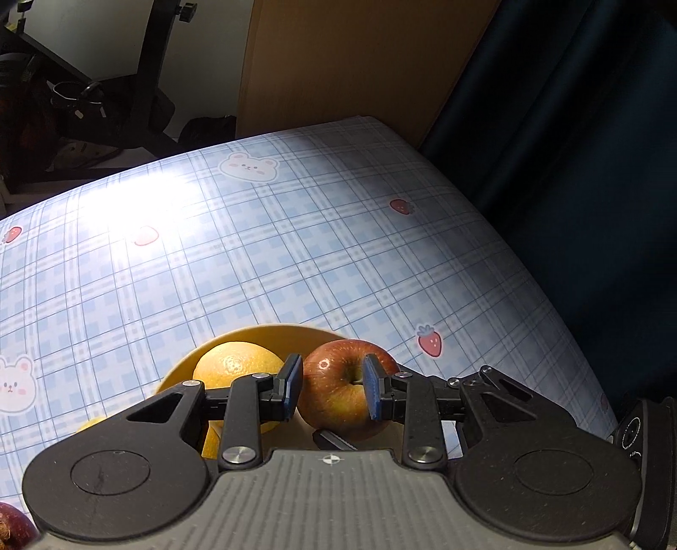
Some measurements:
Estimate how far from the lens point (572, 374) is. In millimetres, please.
About 283 mm.
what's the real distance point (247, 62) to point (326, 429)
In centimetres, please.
I get 44.3 cm.
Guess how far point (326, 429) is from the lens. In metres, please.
Roughly 0.138 m from the viewpoint.
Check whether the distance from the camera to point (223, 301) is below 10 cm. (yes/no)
No.
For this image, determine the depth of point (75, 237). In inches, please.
Approximately 8.7 in.
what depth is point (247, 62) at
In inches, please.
That's 13.6 in.
